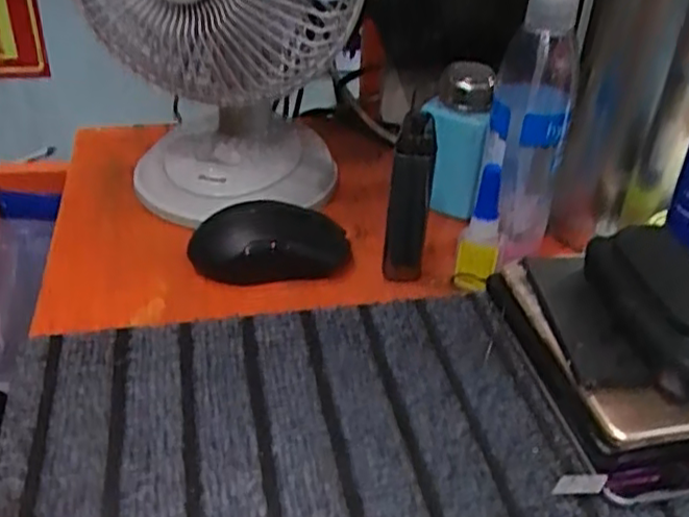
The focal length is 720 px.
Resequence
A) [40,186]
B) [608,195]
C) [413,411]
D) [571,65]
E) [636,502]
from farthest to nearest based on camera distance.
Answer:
[40,186], [608,195], [571,65], [413,411], [636,502]

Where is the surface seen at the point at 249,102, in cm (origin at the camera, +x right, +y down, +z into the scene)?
(-7.1, -11.6, 53.8)

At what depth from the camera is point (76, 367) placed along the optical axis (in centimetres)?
39.6

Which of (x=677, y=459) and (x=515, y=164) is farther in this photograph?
(x=515, y=164)

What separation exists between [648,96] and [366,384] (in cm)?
27.2

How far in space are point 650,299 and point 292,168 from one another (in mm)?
304

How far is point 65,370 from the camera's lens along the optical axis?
0.39 m

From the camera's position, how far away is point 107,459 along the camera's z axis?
345 millimetres

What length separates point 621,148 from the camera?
1.643 feet

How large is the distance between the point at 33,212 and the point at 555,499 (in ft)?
1.70

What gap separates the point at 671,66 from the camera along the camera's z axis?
0.46 metres

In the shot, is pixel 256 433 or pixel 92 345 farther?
pixel 92 345

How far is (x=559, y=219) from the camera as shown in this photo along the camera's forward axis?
0.55 metres

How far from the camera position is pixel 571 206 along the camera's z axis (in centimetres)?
53.7

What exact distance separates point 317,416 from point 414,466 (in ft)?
0.19

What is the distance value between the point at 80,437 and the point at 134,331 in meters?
0.08

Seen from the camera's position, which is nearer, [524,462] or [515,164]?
[524,462]

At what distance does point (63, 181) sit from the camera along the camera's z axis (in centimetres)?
65.1

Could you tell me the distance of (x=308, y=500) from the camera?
0.33m

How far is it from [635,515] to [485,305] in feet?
0.53

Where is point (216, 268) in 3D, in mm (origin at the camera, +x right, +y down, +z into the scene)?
(-84, 6, 472)

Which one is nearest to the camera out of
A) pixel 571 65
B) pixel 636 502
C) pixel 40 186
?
pixel 636 502

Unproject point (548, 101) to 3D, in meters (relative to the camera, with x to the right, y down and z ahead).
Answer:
(0.128, -0.098, 0.451)
